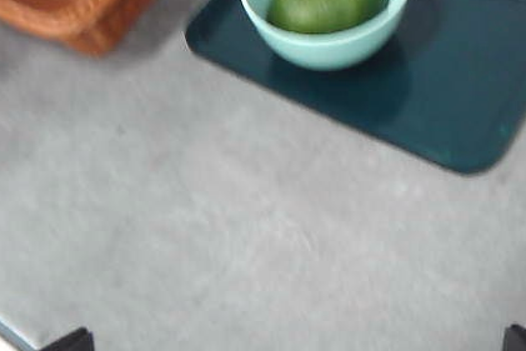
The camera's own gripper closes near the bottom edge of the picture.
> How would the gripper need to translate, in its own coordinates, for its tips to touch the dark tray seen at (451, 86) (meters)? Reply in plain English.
Go 0.109 meters to the right, 0.008 meters up and 0.304 meters forward.
